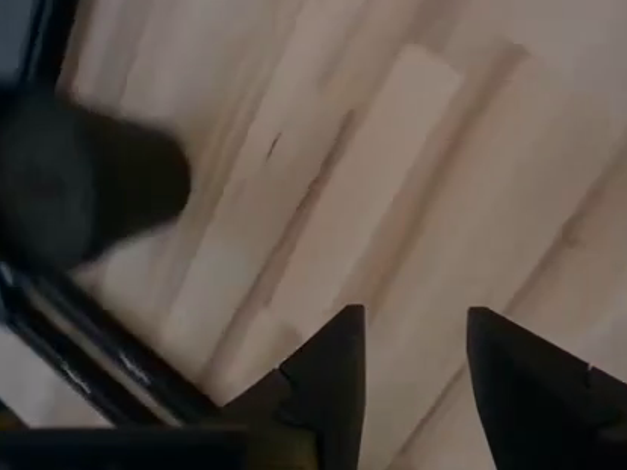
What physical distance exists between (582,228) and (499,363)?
21.1 centimetres

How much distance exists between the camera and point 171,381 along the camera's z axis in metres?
0.407

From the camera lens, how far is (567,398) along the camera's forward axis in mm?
61

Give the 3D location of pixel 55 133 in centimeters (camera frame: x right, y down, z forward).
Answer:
(-14.0, -5.5, 28.6)

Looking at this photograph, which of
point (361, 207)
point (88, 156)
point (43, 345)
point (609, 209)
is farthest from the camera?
point (43, 345)

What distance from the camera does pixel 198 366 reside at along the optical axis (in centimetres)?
39.9

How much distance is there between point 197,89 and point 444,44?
0.577ft

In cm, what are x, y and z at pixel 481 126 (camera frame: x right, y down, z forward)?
(9.6, -6.2, 27.2)

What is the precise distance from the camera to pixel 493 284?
282 mm

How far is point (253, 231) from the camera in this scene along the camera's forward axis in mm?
354

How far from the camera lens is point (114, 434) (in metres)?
0.037

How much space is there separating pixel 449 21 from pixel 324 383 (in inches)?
10.16

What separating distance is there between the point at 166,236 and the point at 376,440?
0.218 meters

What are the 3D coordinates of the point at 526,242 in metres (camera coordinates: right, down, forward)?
(0.123, 0.004, 0.270)

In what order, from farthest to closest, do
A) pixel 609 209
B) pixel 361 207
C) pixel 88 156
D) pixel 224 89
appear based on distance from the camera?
pixel 224 89 → pixel 361 207 → pixel 88 156 → pixel 609 209

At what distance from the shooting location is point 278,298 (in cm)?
35.4

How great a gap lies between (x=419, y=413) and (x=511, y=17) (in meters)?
0.248

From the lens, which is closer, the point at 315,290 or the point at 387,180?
the point at 387,180

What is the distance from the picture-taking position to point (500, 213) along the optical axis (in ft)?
0.899

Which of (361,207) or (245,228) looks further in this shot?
(245,228)

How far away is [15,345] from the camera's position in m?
0.501

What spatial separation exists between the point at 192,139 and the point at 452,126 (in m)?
0.187

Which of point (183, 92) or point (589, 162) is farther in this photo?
point (183, 92)
